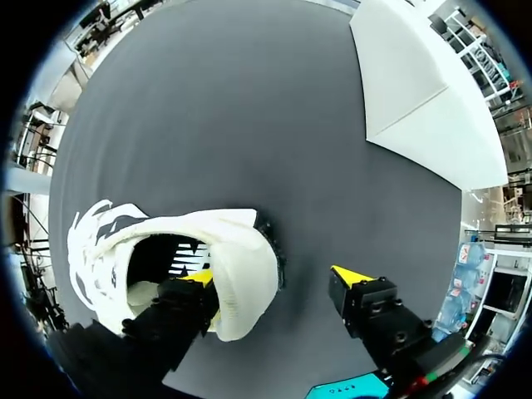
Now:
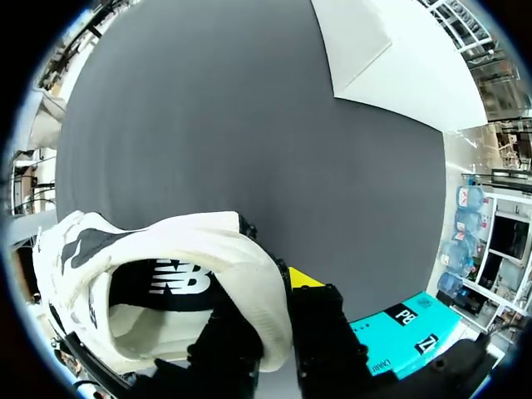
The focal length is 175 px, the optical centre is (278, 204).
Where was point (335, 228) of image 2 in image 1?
hidden
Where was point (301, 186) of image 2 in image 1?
[312, 238]
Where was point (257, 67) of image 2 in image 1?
[286, 90]
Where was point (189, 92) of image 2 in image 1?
[207, 101]
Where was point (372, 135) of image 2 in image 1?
[397, 189]
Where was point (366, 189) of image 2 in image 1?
[382, 249]
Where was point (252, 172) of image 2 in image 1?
[258, 211]
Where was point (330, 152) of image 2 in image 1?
[351, 203]
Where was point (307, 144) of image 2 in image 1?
[327, 189]
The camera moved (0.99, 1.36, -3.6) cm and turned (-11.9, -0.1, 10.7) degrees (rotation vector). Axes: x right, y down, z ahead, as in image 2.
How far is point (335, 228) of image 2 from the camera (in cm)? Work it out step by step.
In image 1: hidden, so can't triangulate
Depth ~ 23.6 cm
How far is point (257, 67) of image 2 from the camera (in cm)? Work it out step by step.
In image 1: (286, 90)
Lens distortion: too large to triangulate
Depth ~ 19.1 cm
